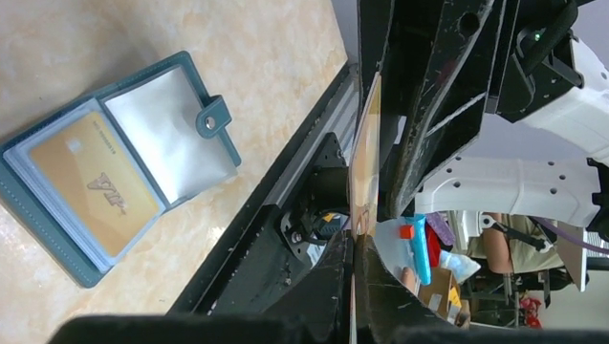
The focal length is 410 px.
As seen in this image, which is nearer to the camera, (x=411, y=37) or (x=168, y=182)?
(x=411, y=37)

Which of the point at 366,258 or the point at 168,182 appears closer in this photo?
the point at 366,258

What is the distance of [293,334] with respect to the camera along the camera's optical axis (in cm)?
3.6

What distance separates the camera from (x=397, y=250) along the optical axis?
0.879 metres

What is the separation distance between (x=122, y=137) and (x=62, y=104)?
40 millimetres

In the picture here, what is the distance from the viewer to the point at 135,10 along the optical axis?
1.107 ft

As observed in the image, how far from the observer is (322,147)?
1.911 ft

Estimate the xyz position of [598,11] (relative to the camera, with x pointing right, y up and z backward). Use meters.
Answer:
(0.407, 0.223, -0.534)

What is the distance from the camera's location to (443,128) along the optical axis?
0.182 m

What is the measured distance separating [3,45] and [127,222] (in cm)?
12.6

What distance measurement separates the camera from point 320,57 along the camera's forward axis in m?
0.611

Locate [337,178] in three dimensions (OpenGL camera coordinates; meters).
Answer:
(0.045, -0.008, -0.535)

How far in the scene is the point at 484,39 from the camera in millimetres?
167

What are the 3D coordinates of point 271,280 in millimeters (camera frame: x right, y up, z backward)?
(-35, -123, -468)

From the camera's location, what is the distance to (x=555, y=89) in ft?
0.905

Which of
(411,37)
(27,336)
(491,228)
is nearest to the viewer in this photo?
(411,37)

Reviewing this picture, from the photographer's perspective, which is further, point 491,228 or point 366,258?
point 491,228

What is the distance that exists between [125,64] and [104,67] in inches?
0.70

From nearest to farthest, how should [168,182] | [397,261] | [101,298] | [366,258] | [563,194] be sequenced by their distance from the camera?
1. [366,258]
2. [101,298]
3. [168,182]
4. [563,194]
5. [397,261]

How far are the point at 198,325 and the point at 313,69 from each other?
1.891 ft

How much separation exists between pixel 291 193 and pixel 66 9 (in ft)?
0.956

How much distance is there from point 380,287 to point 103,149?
0.256 meters

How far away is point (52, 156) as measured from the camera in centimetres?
26.4
